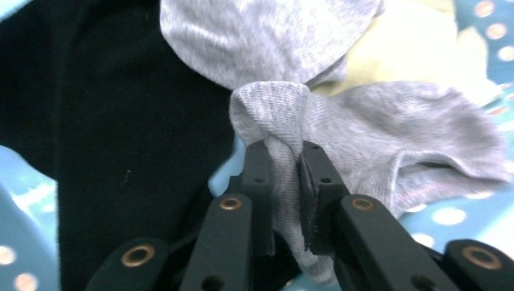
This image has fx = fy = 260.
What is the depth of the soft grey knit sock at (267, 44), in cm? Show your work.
Real size ≈ 8.0 cm
Endpoints: (170, 44), (353, 44)
Size in pixels = 353 - 170 = 183 px
Depth = focal length · real size / size in pixels = 260 · 8.0 / 183 = 11.4 cm
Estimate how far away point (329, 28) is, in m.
0.115
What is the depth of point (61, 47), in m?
0.117
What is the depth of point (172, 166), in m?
0.131
